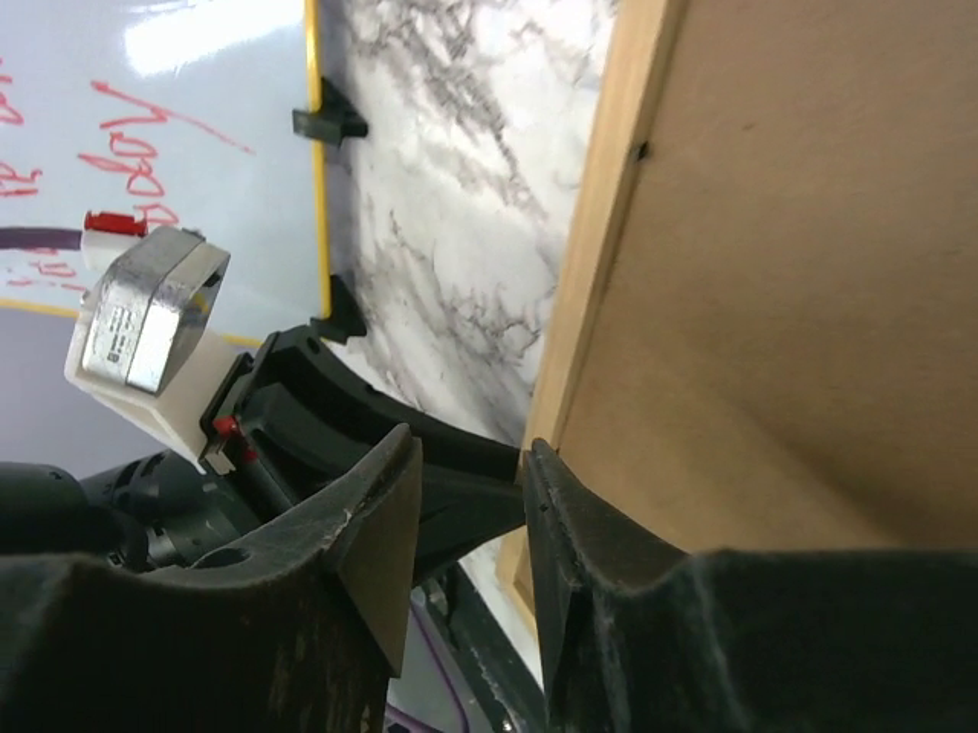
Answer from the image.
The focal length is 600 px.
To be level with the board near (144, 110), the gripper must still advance 0.261 m.
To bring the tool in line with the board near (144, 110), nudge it left.
